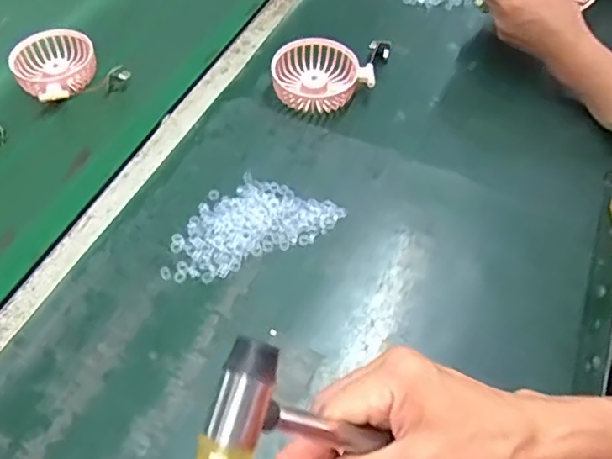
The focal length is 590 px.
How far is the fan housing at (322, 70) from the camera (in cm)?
62.0
